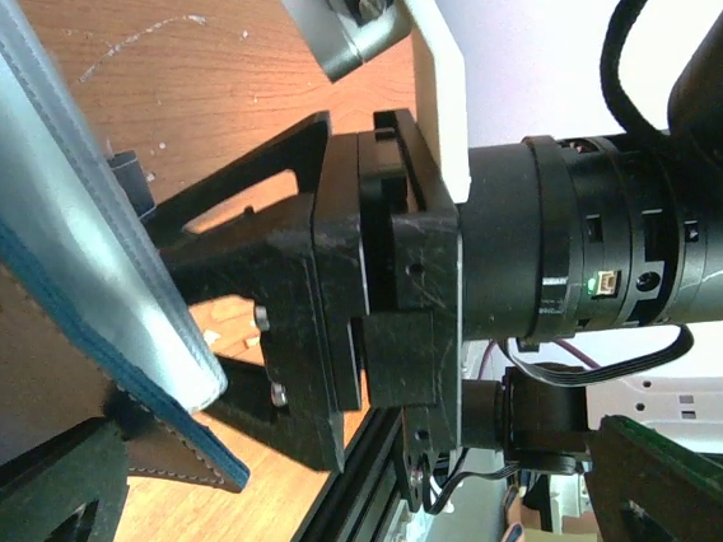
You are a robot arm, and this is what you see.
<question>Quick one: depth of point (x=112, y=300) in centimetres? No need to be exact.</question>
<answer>9</answer>
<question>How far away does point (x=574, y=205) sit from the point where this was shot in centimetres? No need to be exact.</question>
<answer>12</answer>
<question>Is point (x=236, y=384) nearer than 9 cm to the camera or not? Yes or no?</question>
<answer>No</answer>
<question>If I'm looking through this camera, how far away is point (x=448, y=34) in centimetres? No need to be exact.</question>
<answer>10</answer>
